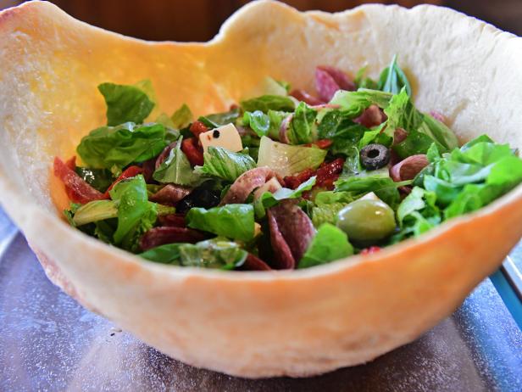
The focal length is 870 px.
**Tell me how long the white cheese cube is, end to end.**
0.020m

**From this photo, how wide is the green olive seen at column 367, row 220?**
0.017m

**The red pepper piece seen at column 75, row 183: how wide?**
0.011m

